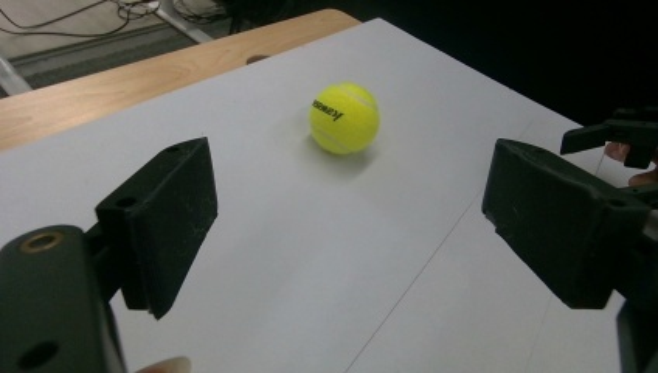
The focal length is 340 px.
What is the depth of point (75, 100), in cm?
34.5
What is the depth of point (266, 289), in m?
0.230
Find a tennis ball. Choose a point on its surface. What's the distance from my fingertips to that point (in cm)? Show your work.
Where the fingertips would meet: at (343, 171), depth ≈ 10.8 cm
Tennis ball: at (343, 115), depth ≈ 29.0 cm
Ahead = object depth - fingertip depth = 29.0 - 10.8 = 18.2 cm
Right of the fingertips ≈ 0.8 cm
Down from the fingertips ≈ -5.6 cm
Distance = sqrt(ahead^2 + right^2 + down^2) = sqrt(18.2^2 + 0.8^2 + (-5.6)^2) = 19.1 cm
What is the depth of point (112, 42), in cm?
158.5
